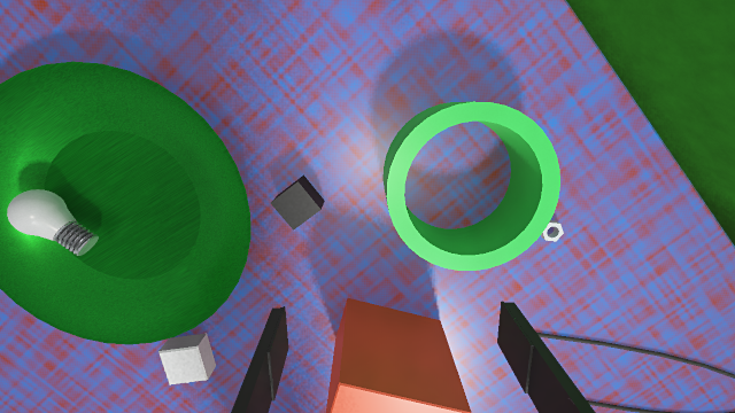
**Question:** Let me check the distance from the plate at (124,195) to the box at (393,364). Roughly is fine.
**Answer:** 206 millimetres.

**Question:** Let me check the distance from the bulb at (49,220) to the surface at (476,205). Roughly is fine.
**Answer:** 271 millimetres.

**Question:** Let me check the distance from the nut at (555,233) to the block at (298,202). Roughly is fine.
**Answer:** 176 millimetres.

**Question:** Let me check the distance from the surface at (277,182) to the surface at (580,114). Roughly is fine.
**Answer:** 203 millimetres.

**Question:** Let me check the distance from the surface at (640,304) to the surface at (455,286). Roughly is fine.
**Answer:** 138 millimetres.

